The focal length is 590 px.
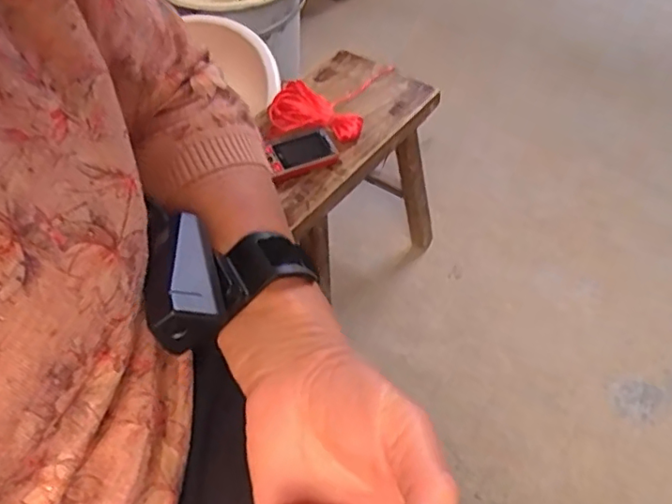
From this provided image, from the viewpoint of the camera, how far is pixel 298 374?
28.0cm

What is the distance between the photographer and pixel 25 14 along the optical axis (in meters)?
0.227

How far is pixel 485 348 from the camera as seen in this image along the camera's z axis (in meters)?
1.024

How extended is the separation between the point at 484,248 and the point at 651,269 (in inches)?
12.80

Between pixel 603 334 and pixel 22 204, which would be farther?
pixel 603 334

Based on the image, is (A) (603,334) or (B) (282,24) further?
(B) (282,24)

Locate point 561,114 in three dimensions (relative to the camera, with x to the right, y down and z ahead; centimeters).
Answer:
(63.0, -38.2, 165.3)

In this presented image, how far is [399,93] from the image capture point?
2.928 ft

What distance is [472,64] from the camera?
1.964 m

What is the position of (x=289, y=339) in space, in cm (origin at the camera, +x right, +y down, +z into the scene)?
(-2.3, 4.4, 29.5)

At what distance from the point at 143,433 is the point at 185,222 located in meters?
0.105

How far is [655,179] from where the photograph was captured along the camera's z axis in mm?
1242

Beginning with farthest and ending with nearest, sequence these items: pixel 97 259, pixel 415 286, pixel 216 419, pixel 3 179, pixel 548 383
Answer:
pixel 415 286, pixel 548 383, pixel 216 419, pixel 97 259, pixel 3 179

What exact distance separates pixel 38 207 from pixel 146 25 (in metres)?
0.145

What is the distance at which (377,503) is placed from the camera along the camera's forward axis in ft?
0.891

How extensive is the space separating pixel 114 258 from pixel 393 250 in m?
0.895

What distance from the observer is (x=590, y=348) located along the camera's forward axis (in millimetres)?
979

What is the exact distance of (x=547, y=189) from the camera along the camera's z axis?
1269 millimetres

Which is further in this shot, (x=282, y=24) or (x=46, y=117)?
(x=282, y=24)

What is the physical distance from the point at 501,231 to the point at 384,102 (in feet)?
1.383

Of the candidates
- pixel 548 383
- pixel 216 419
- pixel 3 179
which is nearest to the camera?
pixel 3 179

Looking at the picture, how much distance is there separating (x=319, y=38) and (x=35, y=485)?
1537mm

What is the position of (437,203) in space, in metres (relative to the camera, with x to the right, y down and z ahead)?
(0.209, -0.100, 1.214)
